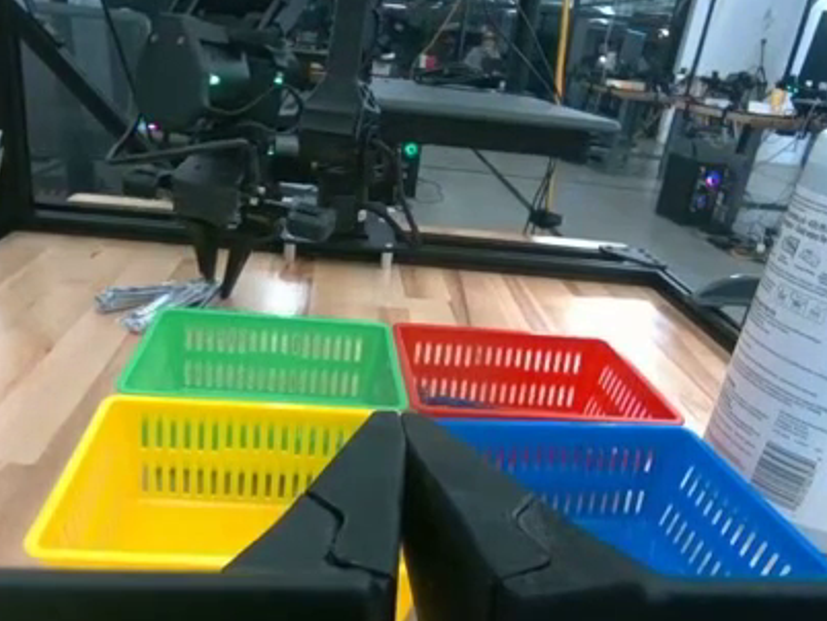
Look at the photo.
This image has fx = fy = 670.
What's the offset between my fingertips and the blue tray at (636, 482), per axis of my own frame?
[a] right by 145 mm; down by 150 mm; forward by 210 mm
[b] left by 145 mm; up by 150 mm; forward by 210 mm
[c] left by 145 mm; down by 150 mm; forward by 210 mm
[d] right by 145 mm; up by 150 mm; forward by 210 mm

a

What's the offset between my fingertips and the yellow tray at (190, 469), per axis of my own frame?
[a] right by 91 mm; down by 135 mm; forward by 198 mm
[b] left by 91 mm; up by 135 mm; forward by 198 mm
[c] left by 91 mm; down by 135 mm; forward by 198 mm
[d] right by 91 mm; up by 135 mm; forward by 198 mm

c

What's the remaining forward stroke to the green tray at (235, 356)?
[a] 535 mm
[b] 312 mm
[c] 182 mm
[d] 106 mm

b

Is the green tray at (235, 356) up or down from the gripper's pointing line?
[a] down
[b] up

a

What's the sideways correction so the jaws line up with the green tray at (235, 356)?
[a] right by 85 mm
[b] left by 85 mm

b

